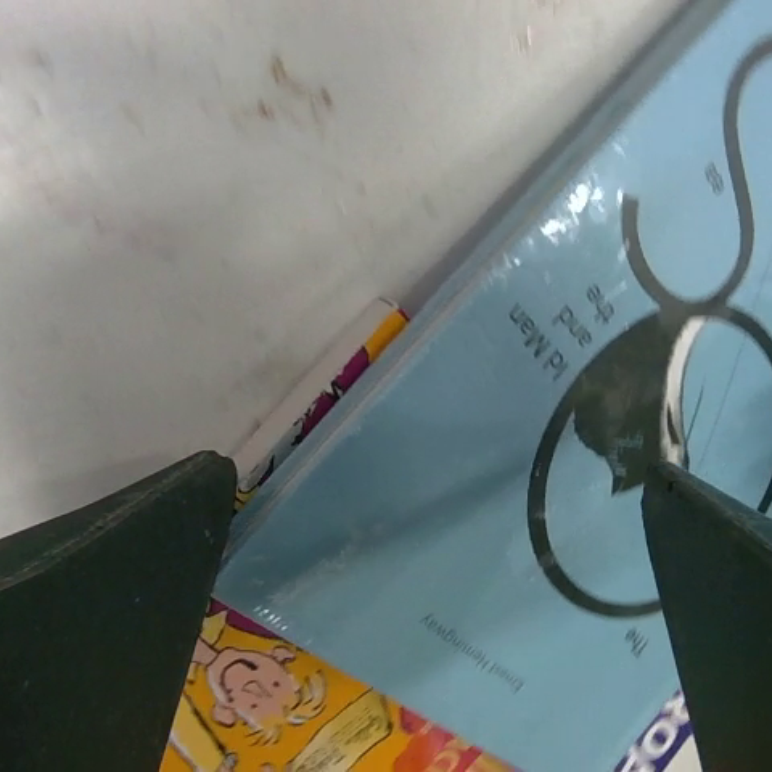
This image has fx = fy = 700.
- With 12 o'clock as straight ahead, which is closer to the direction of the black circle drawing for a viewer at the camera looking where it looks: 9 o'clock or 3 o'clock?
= 3 o'clock
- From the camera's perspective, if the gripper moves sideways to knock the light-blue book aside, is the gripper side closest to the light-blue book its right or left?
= right
